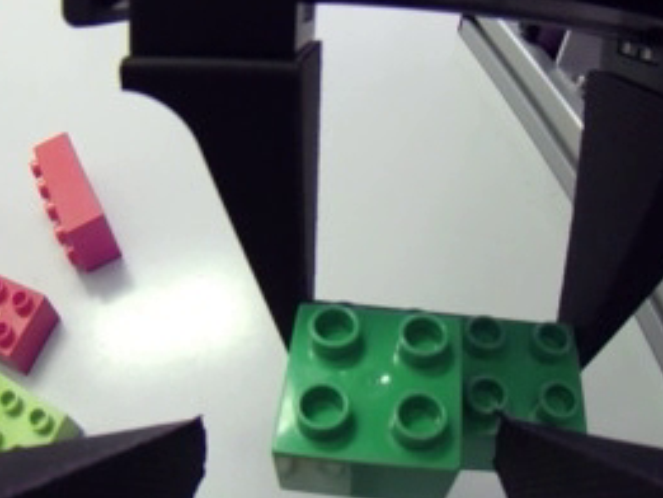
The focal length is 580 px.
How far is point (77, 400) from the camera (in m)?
0.213
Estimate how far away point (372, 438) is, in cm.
9.2
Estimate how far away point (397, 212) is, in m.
0.275
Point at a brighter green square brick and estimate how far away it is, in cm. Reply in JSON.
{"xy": [369, 410], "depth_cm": 9.5}
